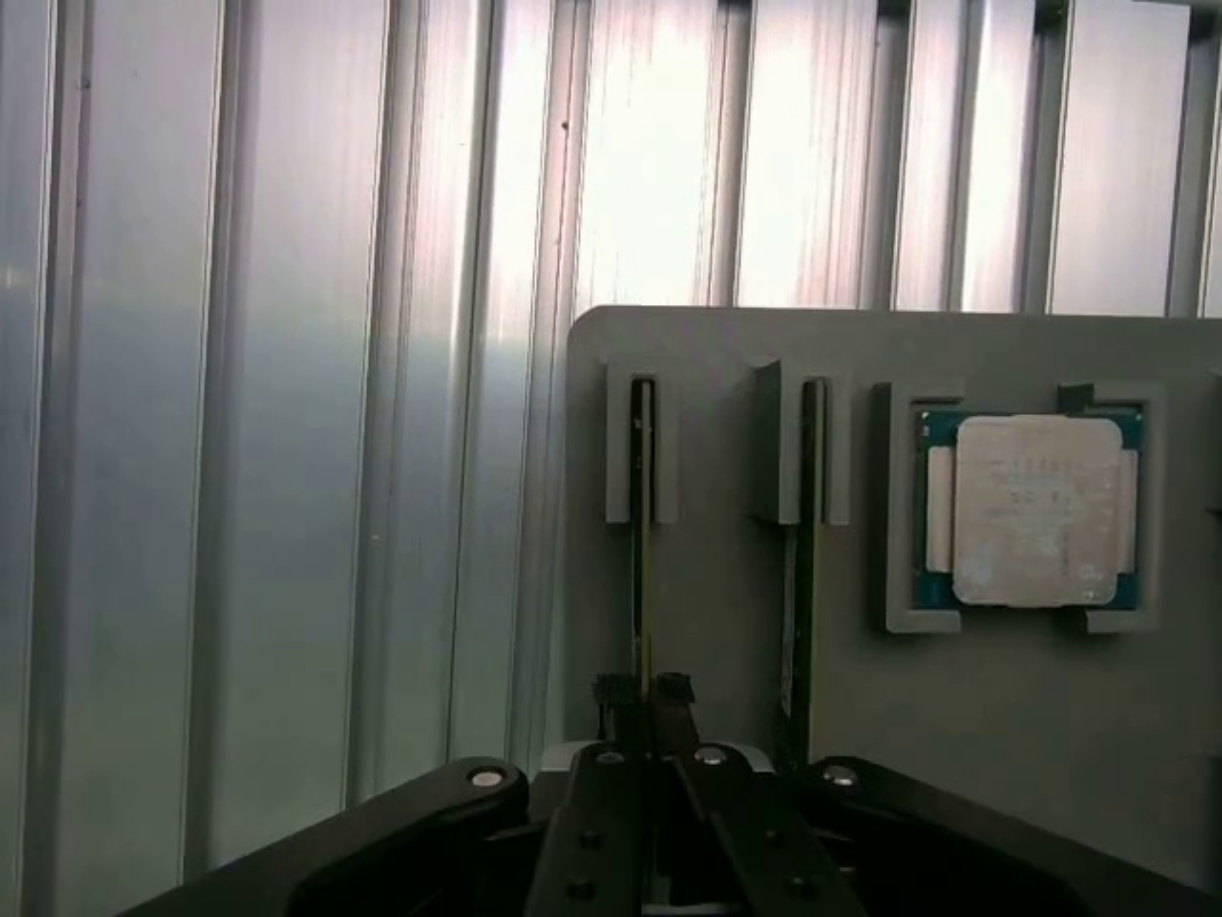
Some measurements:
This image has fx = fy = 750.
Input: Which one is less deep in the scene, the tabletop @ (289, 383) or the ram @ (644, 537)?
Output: the ram
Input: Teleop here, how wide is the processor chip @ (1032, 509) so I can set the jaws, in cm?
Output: 4.1 centimeters
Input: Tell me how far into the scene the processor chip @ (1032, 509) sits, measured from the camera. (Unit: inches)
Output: 6.6 inches
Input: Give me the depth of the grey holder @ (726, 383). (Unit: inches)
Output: 7.0 inches
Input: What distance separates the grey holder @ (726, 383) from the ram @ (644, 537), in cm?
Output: 4.6 centimeters
